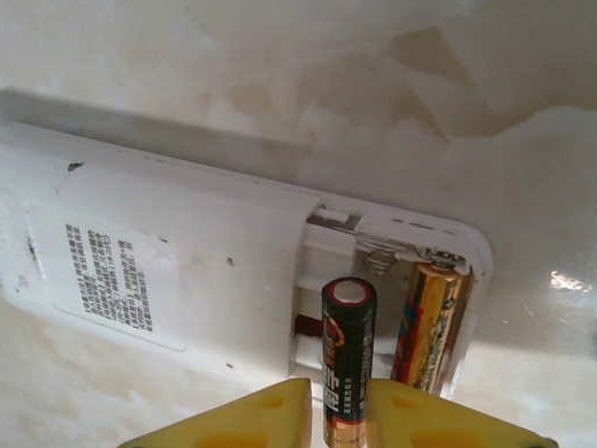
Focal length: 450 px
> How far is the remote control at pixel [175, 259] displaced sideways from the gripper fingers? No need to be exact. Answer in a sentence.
The off-center distance of the remote control at pixel [175, 259] from the gripper centerline is 3 cm left.
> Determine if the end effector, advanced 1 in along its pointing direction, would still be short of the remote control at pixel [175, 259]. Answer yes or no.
no
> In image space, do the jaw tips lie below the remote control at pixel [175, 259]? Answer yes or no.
Yes.
